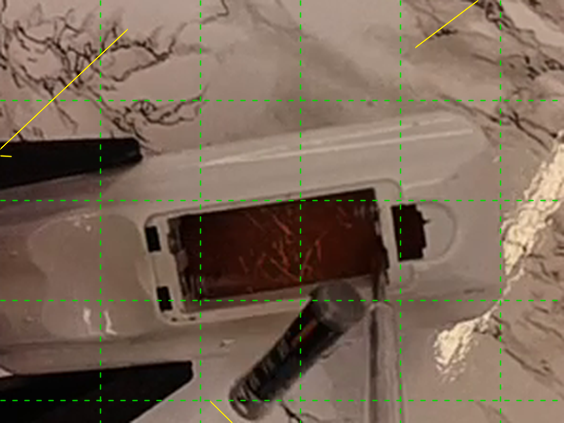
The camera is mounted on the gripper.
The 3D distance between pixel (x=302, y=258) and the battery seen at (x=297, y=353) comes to 23 millimeters.
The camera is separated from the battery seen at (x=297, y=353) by 132 millimeters.
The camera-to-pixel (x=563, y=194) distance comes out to 205 millimeters.
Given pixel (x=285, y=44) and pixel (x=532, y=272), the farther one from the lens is pixel (x=285, y=44).
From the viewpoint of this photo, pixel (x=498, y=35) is 221 millimeters away.
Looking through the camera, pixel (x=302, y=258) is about 146 millimeters away.
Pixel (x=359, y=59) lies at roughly 229 millimeters from the camera.
